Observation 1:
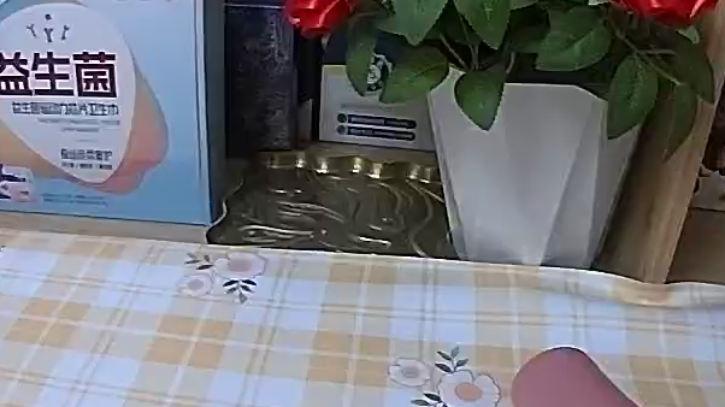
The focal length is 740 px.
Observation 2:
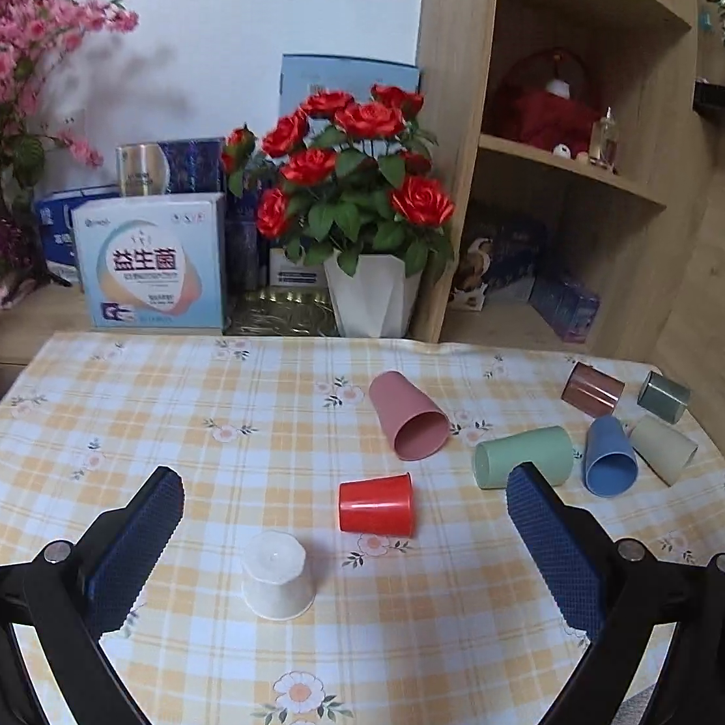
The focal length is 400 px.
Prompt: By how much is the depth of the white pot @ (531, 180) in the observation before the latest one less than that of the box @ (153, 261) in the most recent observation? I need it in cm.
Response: 11.1

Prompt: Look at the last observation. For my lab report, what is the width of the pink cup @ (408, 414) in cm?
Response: 6.6

